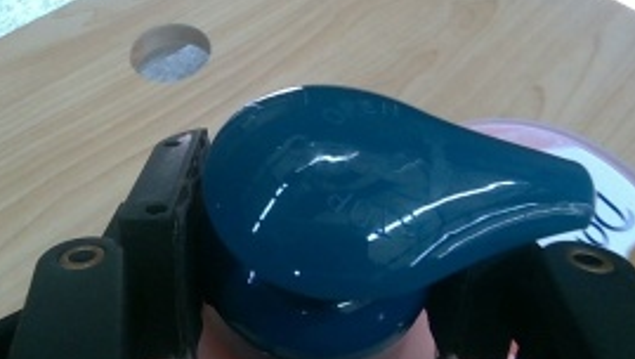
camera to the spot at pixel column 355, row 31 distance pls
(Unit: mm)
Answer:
324 mm
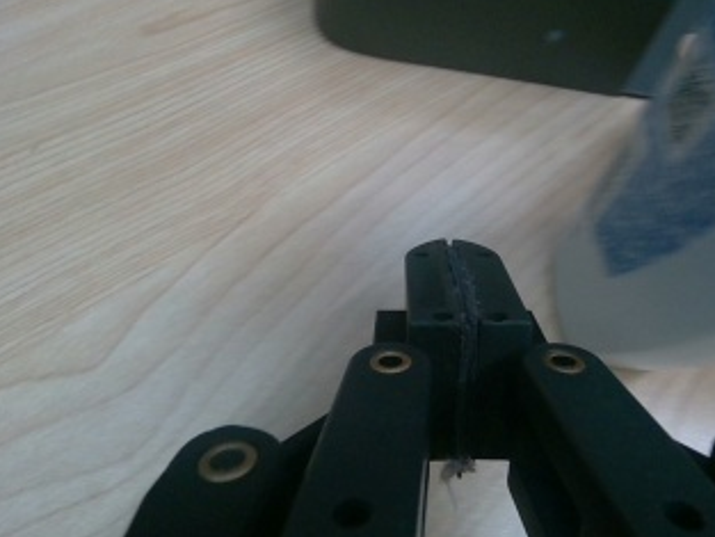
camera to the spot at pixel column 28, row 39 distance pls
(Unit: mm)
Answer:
186 mm
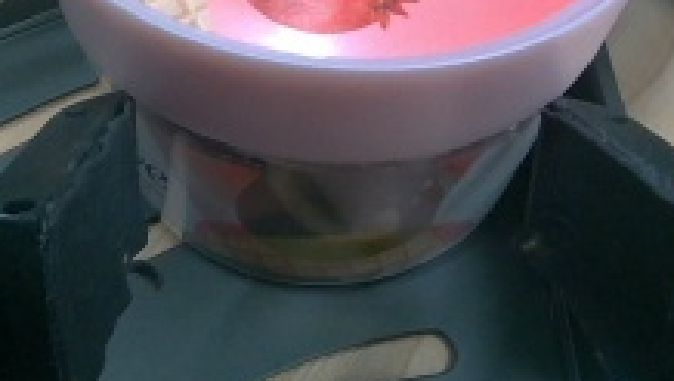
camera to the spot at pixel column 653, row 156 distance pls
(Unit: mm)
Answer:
81 mm
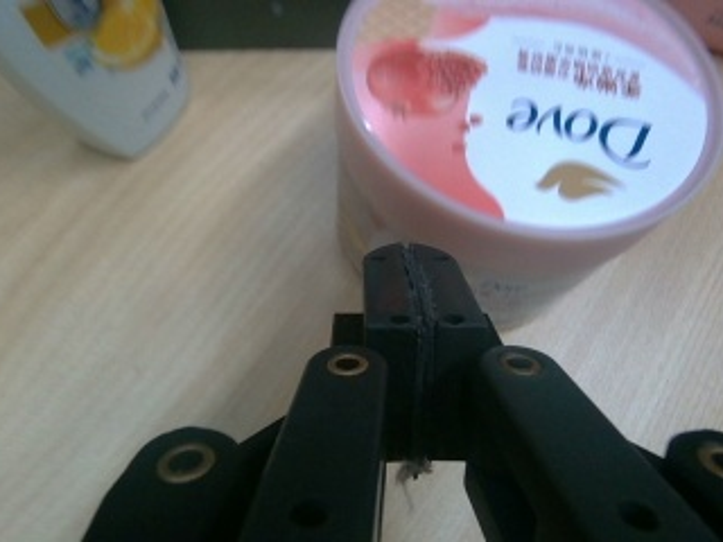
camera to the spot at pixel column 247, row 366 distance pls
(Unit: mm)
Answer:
157 mm
